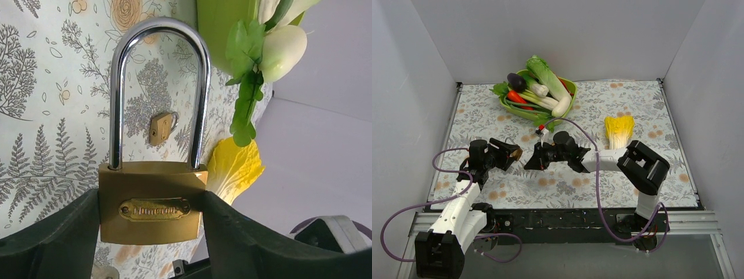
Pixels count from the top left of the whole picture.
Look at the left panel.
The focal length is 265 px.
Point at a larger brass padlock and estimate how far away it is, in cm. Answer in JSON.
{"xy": [151, 212], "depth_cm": 13.9}
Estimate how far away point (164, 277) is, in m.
0.659
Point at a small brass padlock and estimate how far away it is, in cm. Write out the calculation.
Position in the image: (163, 128)
Edges: (163, 112), (163, 141)
Size in the image = 141 - 112 = 29 px
Real size ≈ 3.7 cm
Depth = focal length · real size / size in the image = 265 · 3.7 / 29 = 33.8 cm
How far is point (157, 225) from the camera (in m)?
0.144
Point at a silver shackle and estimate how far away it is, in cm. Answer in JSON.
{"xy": [120, 94], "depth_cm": 12.3}
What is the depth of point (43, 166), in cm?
21.5
